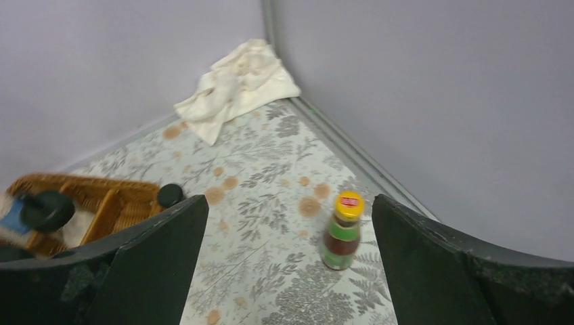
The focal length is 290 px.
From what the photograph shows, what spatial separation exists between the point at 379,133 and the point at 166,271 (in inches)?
20.63

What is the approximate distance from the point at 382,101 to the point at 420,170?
14.0 centimetres

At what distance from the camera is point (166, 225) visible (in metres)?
0.103

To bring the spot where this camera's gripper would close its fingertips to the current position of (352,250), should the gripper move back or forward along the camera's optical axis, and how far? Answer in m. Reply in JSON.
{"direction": "forward", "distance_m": 0.239}

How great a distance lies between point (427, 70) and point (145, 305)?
43.3 centimetres

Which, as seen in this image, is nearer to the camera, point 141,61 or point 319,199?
point 319,199

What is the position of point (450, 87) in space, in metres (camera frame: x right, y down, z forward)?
(0.216, -0.105, 0.390)

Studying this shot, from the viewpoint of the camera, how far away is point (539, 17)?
0.275m

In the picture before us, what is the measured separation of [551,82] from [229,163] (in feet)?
1.637

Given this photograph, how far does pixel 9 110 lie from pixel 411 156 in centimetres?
71.1

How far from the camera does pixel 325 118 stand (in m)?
0.692

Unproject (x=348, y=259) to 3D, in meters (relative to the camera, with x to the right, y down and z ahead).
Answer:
(0.082, 0.132, 0.410)

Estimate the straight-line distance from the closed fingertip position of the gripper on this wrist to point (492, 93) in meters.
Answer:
0.329

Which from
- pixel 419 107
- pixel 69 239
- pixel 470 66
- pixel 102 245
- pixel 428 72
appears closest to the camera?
pixel 102 245

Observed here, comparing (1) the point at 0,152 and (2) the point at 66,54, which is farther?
(1) the point at 0,152

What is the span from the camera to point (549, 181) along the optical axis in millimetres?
344

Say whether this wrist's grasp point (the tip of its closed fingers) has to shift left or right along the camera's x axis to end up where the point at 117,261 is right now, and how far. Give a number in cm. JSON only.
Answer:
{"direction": "left", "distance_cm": 4.4}

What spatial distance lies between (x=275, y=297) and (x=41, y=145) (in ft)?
1.782

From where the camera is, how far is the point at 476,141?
0.399m

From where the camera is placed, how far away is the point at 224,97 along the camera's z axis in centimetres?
60.2

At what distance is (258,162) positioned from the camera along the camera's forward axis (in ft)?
1.952

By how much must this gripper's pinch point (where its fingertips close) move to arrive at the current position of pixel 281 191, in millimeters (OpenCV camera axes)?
(-14, 30, 404)

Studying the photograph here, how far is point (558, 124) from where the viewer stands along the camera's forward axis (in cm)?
30.6

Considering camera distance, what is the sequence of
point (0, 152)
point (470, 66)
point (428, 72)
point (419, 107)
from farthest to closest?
point (0, 152), point (419, 107), point (428, 72), point (470, 66)

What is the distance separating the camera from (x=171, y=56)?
60.8 centimetres

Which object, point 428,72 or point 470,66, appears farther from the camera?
point 428,72

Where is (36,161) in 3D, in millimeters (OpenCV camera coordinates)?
(-516, -9, 588)
